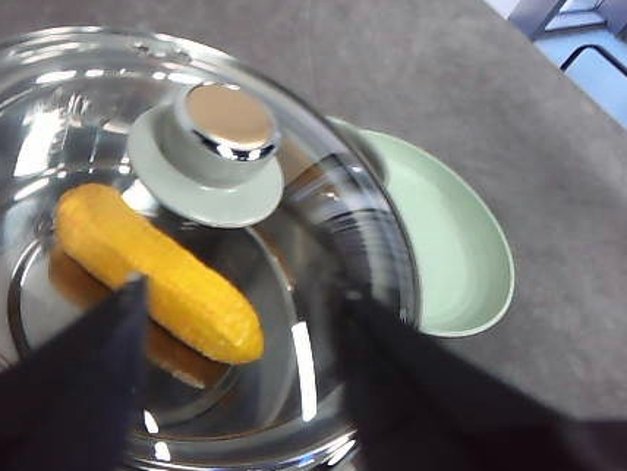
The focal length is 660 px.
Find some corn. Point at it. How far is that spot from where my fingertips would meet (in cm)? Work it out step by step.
Where the fingertips would meet: at (238, 296), depth ~ 13.3 cm
Corn: at (100, 231), depth ~ 30.2 cm
Forward = object depth - fingertip depth = 30.2 - 13.3 = 16.9 cm
Right of the fingertips ~ -6.3 cm
Down from the fingertips ~ 0.4 cm
Straight-line distance = sqrt(forward**2 + right**2 + down**2) = sqrt(16.9**2 + (-6.3)**2 + 0.4**2) = 18.0 cm
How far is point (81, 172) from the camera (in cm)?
36.8
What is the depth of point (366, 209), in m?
0.370
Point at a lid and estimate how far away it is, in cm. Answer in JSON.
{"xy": [31, 121], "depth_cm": 34.3}
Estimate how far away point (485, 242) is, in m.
0.562
